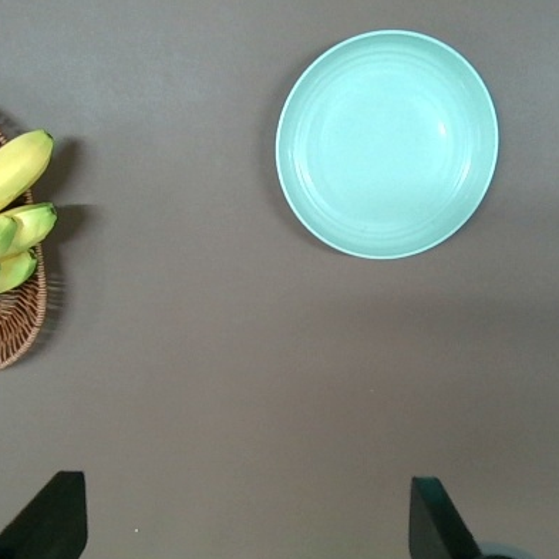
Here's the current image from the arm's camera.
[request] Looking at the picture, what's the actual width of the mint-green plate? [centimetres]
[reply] 19.7 centimetres
